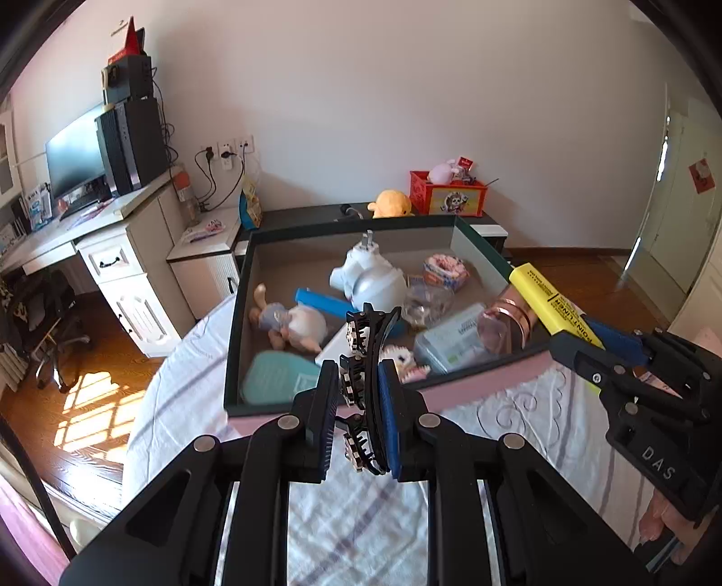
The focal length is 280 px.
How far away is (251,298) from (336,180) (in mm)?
1119

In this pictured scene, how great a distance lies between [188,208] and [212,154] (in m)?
0.273

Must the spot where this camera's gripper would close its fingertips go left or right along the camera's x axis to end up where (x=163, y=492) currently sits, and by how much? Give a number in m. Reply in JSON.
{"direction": "left", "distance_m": 0.047}

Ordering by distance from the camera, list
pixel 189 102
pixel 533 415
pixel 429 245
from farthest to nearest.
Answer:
pixel 189 102 > pixel 429 245 > pixel 533 415

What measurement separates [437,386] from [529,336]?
90 millimetres

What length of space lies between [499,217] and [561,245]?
781 mm

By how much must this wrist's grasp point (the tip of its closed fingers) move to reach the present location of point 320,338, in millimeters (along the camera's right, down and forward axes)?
(-30, 1, 105)

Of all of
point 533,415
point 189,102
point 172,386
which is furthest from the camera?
point 189,102

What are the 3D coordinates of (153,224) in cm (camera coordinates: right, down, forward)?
(-76.7, -27.5, 82.5)

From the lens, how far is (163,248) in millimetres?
907

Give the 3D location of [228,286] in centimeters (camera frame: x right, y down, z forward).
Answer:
(-52.1, -4.5, 106.0)

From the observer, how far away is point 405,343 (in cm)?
24.4

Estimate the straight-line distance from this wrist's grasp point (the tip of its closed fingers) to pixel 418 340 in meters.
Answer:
0.111

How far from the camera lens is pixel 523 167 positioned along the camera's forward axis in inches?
50.76

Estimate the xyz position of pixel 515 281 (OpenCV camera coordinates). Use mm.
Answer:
(102, -10, 157)

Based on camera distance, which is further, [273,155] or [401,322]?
[273,155]

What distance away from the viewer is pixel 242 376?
18.7 cm

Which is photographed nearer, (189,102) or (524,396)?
(524,396)

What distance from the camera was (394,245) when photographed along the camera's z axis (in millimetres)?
372

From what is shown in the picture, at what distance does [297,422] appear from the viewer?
2.95 inches

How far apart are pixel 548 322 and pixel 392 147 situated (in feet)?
4.136

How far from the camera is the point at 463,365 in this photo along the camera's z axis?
20.3 cm

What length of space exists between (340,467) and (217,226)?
108.8 cm

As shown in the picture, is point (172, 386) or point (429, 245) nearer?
point (172, 386)

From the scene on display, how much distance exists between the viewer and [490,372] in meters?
0.184

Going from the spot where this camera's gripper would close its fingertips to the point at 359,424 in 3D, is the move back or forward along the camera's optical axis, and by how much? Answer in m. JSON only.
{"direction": "back", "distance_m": 0.024}

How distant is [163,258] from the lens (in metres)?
0.908
